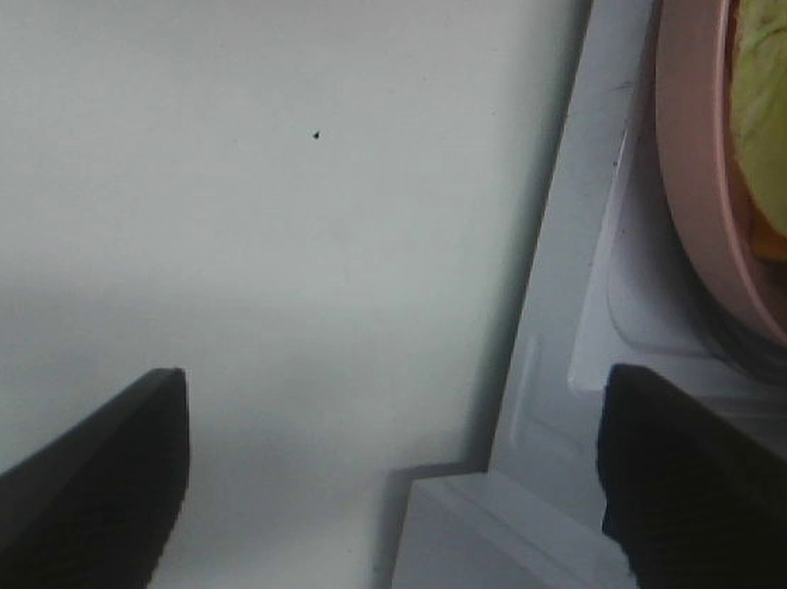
1. In the end effector frame, what up/down move lines me up with the plate at column 693, row 135?
[1] up: 0.022 m
[2] down: 0.022 m
[1]
2. Operator check: the plate at column 693, row 135 left or right of TCP?
[1] left
[2] right
[2]
3. So how far away from us is the plate at column 693, row 135 in this picture?
[1] 0.224 m
[2] 0.047 m
[3] 0.103 m
[1]
